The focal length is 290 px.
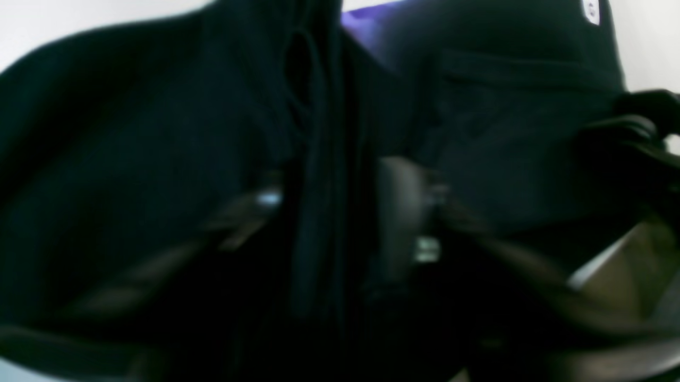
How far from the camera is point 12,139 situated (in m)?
0.107
